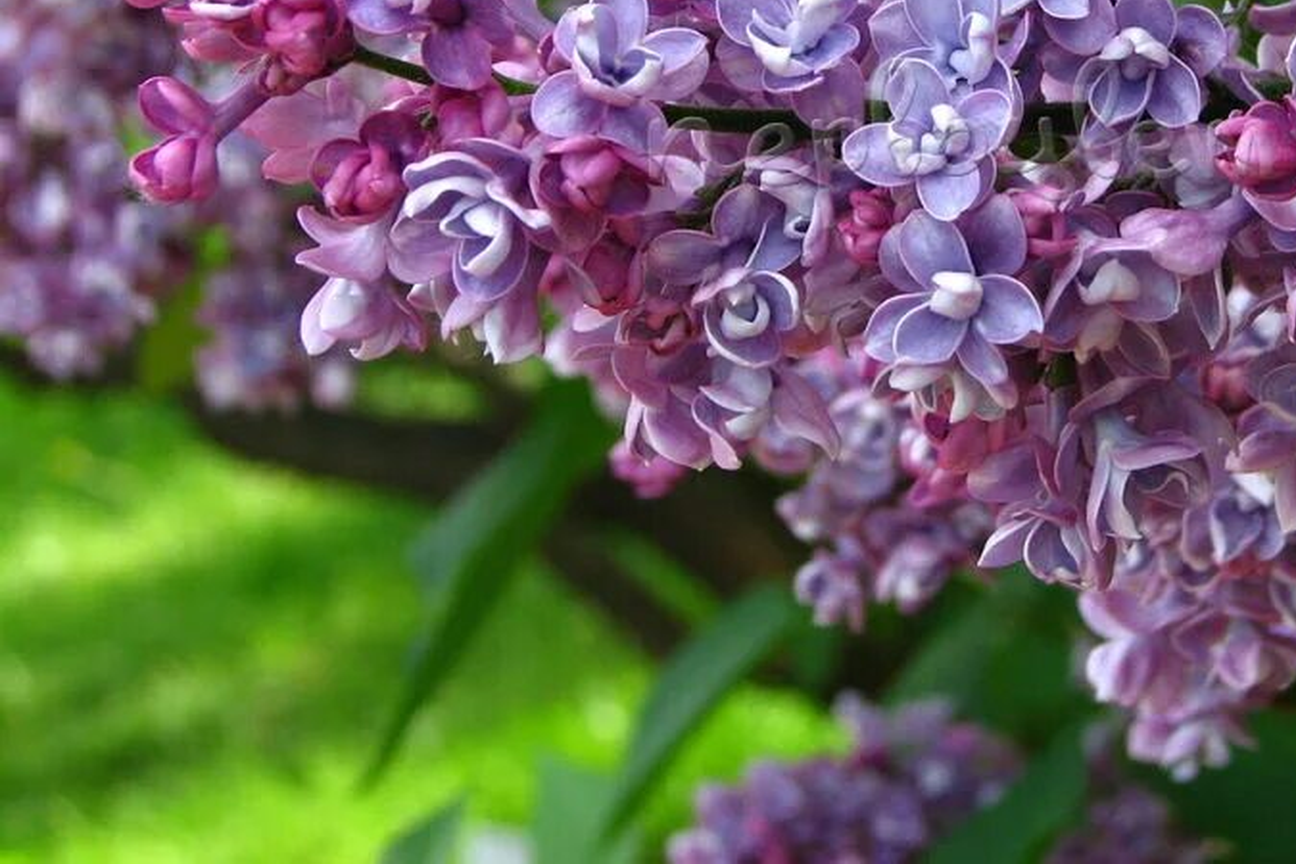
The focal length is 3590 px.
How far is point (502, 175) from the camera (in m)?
0.345
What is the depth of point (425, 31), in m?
0.352
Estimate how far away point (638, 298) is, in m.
0.354
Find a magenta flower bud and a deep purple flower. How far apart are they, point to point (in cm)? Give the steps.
Magenta flower bud: at (302, 18), depth ~ 34.6 cm
Deep purple flower: at (477, 242), depth ~ 34.6 cm
Gap in the image plane ~ 2.7 cm
Depth gap = 34.6 - 34.6 = 0.0 cm
Straight-line distance = sqrt(gap in the image plane**2 + depth gap**2) = sqrt(2.7**2 + 0.0**2) = 2.7 cm
